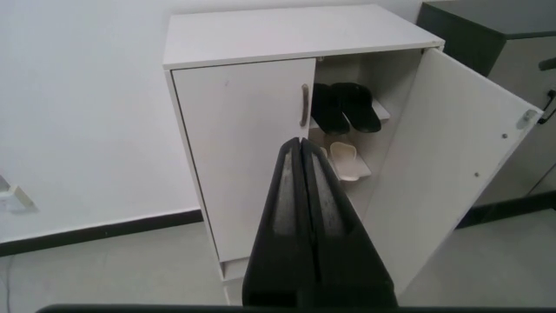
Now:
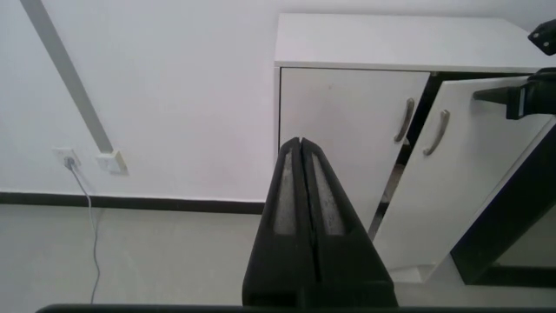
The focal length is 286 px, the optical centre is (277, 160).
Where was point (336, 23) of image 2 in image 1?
[228, 21]
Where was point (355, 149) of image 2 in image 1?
[266, 141]
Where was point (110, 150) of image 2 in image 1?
[7, 188]
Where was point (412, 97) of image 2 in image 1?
[305, 83]
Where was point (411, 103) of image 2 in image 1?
[305, 88]
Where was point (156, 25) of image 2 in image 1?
[31, 39]
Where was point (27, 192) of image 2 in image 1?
out of view
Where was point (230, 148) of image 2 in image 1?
[150, 161]
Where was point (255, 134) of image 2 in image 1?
[174, 142]
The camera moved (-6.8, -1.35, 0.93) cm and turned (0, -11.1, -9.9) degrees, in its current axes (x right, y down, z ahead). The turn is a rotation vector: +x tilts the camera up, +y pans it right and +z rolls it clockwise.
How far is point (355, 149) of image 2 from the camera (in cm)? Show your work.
Match in image 1: (266, 141)
Lens distortion: small
With the camera's turn undone = (266, 141) rotated by (0, 11.1, 9.9) degrees = (325, 144)
Parallax in x = 325 - 355 = -30 px
Pixels from centre = 325 - 277 = 48 px
Depth = (focal length * move right - pixels from centre * move ahead) / parallax = (286 * (-6.8) - 48 * 0.93) / (-30) = (-1944.8 - 44.64) / (-30) = -1989.44 / (-30) = 66.3 cm
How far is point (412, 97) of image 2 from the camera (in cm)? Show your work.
Match in image 1: (305, 83)
Lens distortion: small
With the camera's turn undone = (305, 83) rotated by (0, 11.1, 9.9) degrees = (376, 91)
Parallax in x = 376 - 412 = -36 px
Pixels from centre = 376 - 277 = 99 px
Depth = (focal length * move right - pixels from centre * move ahead) / parallax = (286 * (-6.8) - 99 * 0.93) / (-36) = (-1944.8 - 92.07) / (-36) = -2036.87 / (-36) = 56.6 cm
